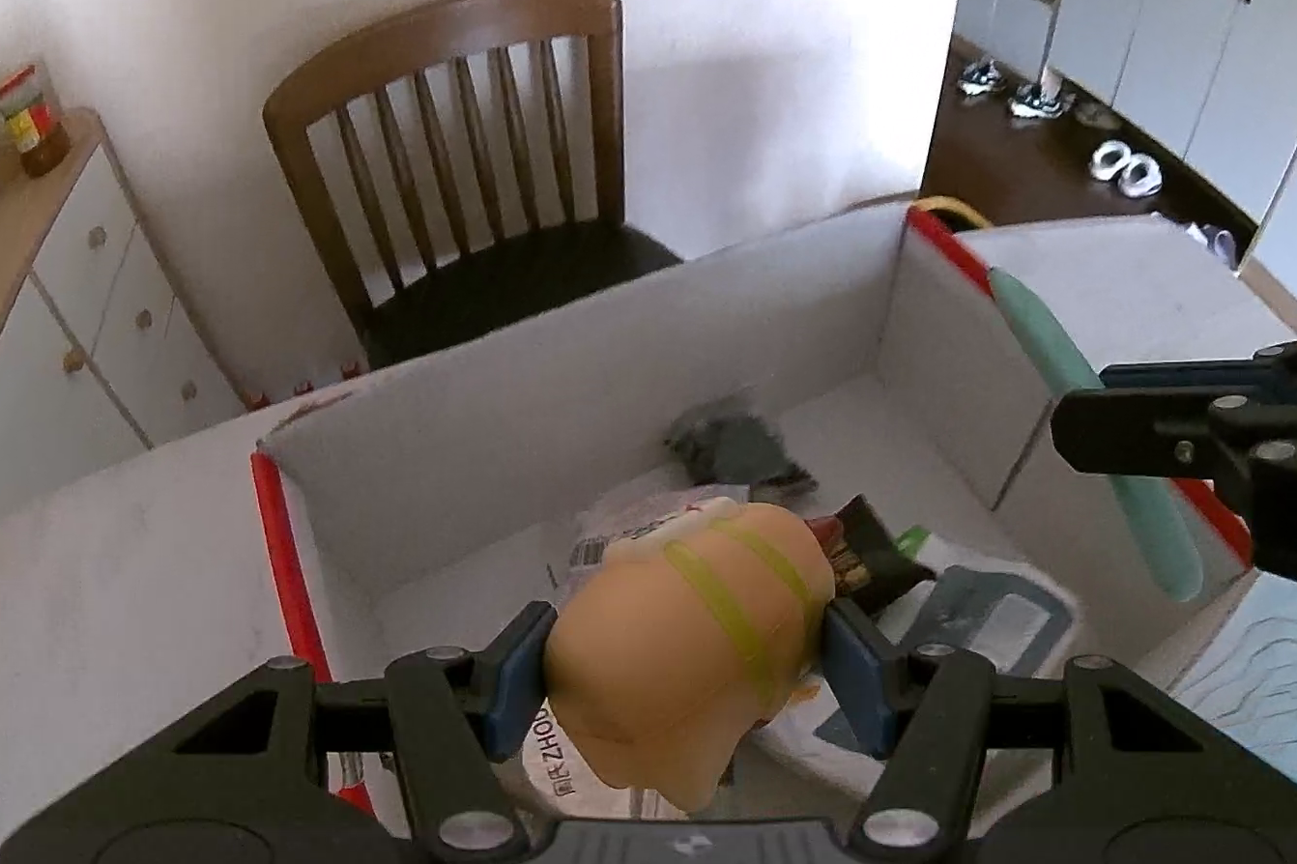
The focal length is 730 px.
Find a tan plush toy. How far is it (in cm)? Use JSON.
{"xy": [694, 635], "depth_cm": 12.0}
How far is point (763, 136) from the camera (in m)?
1.097
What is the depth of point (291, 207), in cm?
86.1
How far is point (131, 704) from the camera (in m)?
0.253
